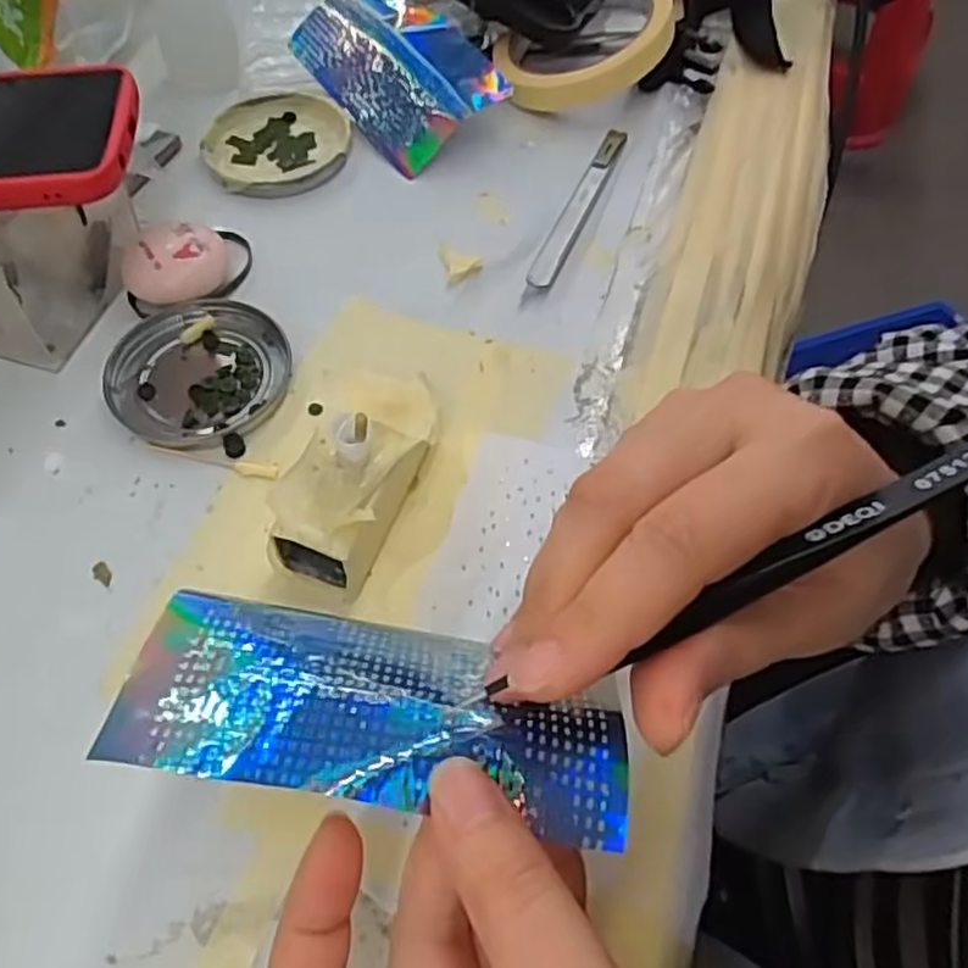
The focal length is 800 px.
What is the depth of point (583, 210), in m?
0.401
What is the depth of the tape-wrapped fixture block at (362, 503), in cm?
29.6
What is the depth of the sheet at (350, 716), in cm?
19.4
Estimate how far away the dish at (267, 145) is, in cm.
44.1
